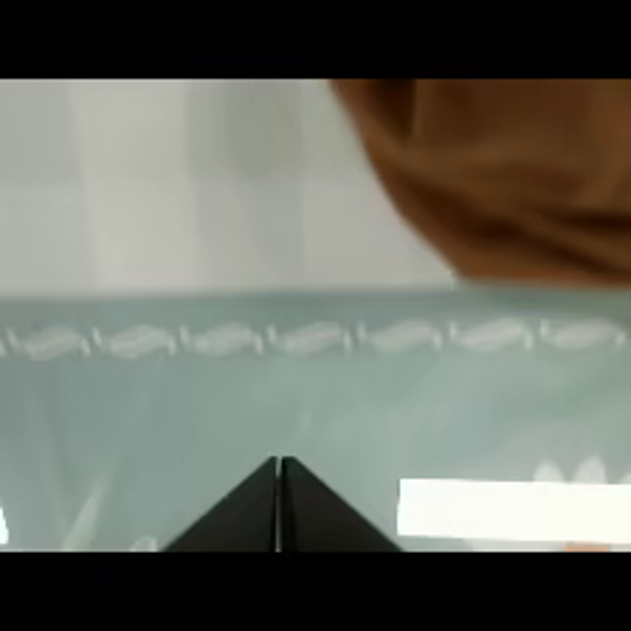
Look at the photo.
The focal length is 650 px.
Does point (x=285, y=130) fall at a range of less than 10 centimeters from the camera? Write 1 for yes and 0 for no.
0
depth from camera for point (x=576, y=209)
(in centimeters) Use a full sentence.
The depth of point (x=576, y=209) is 25.1 centimeters.
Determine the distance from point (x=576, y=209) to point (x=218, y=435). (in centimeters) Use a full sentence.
The 3D distance between point (x=576, y=209) and point (x=218, y=435) comes to 17.8 centimeters.
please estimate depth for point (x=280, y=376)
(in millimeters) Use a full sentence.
Measured from the camera, point (x=280, y=376) is 287 millimeters away.
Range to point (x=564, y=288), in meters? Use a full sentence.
From the viewpoint of this photo, point (x=564, y=288) is 0.268 meters away.
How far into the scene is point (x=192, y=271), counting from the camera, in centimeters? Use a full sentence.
From the lens, point (x=192, y=271) is about 26.8 centimeters away.
